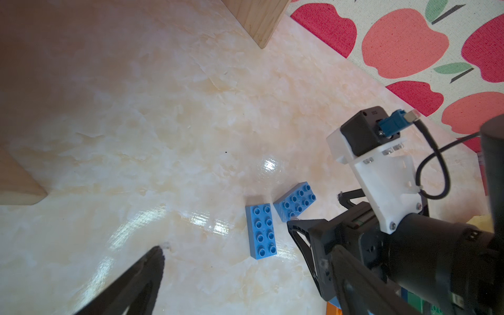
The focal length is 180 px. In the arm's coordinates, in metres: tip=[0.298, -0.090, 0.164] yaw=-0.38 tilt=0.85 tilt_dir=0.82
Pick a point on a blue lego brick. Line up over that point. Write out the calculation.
Blue lego brick: pixel (261, 242)
Where the gripper would land: (205, 230)
Gap right in the picture ≈ 0.070 m
Gap up in the picture ≈ -0.014 m
Picture right, in the arm's axes = (cos(yaw), sin(yaw)) = (cos(-0.38), sin(-0.38)) = (0.929, -0.371)
Picture up, in the arm's axes = (-sin(yaw), cos(yaw)) = (0.371, 0.929)
Move = gap right * picture right + gap up * picture up = 0.070 * (0.929, -0.371) + (-0.014) * (0.371, 0.929) = (0.060, -0.039) m
New position = tip + move = (0.298, -0.090) + (0.060, -0.039) = (0.358, -0.129) m
Distance to move = sqrt(0.060^2 + (-0.039)^2) = 0.072 m
Lined up to begin with (within 0.02 m)? 0.072 >= 0.02, so no
